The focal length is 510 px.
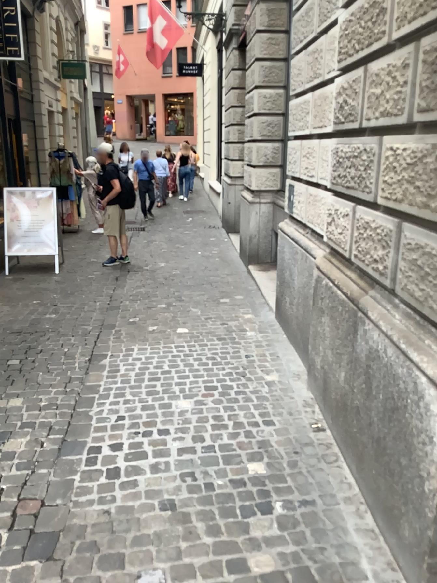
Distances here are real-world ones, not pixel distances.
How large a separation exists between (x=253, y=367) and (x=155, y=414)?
3.04ft

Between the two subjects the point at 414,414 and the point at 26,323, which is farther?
the point at 26,323

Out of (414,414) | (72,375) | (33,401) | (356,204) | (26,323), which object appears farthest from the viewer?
(26,323)

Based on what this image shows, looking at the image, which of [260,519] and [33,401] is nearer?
[260,519]

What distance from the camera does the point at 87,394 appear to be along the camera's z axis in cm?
332

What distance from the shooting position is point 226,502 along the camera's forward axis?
2.28 metres

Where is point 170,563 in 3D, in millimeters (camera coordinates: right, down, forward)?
(-180, 1019, 1930)

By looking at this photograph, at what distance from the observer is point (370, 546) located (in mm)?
1977

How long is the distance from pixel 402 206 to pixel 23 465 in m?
2.14

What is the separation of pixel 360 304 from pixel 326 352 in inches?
26.0

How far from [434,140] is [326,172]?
4.82 feet

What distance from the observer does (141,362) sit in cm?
383

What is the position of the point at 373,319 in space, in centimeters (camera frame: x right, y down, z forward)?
(67, 12, 220)

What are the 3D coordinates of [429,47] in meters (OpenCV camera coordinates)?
(0.69, -0.79, 1.66)

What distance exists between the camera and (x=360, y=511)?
2163 mm

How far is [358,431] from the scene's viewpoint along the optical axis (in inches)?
91.1

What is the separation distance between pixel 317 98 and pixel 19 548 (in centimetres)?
301

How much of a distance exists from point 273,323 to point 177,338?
35.9 inches

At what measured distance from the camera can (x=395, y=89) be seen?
6.41 feet

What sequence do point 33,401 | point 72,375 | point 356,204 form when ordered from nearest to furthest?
point 356,204, point 33,401, point 72,375

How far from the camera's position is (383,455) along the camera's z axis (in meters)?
2.03

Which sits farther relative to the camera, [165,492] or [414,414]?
[165,492]

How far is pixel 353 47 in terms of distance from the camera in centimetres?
247
